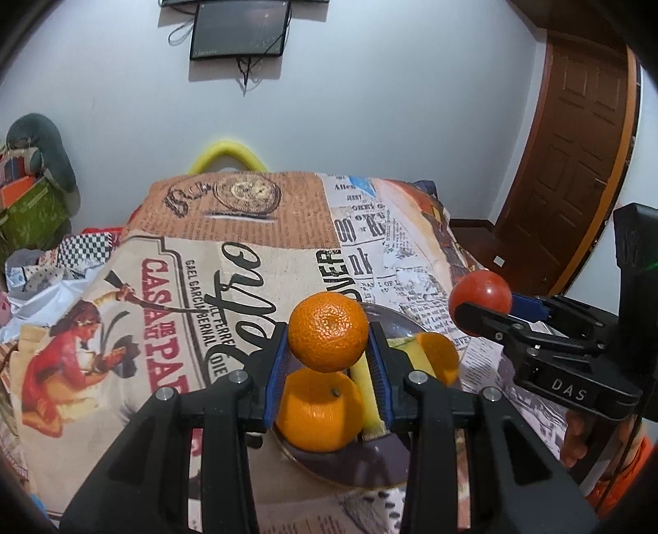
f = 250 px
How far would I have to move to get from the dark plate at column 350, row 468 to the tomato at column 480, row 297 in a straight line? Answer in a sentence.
The segment joining the dark plate at column 350, row 468 and the tomato at column 480, row 297 has a length of 16.0 centimetres.
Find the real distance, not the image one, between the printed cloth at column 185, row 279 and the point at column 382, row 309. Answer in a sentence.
The real-world distance between the printed cloth at column 185, row 279 and the point at column 382, row 309 is approximately 24.3 centimetres.
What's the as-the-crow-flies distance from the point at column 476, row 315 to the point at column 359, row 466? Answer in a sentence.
The vector from the point at column 476, row 315 to the point at column 359, row 466 has a length of 14.5 centimetres.
